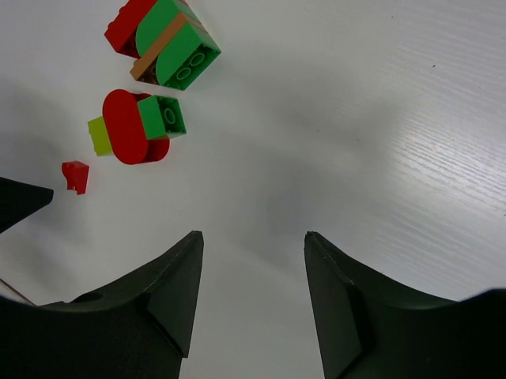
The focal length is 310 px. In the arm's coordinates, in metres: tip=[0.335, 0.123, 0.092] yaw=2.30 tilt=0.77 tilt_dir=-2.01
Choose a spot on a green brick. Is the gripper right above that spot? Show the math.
Green brick: pixel (160, 112)
Going straight down, the gripper lands at: (302, 200)
Gap right in the picture ≈ -0.106 m
Gap up in the picture ≈ 0.069 m
Picture right, in the arm's axes = (cos(yaw), sin(yaw)) = (cos(2.30), sin(2.30)) = (-0.666, 0.746)
Picture up, in the arm's axes = (-sin(yaw), cos(yaw)) = (-0.746, -0.666)
Move = gap right * picture right + gap up * picture up = -0.106 * (-0.666, 0.746) + 0.069 * (-0.746, -0.666) = (0.019, -0.125) m
Target = tip + move = (0.335, 0.123) + (0.019, -0.125) = (0.354, -0.002) m
Length of the move = sqrt(0.019^2 + (-0.125)^2) = 0.126 m
Lined up (within 0.02 m)? 0.126 >= 0.02, so no
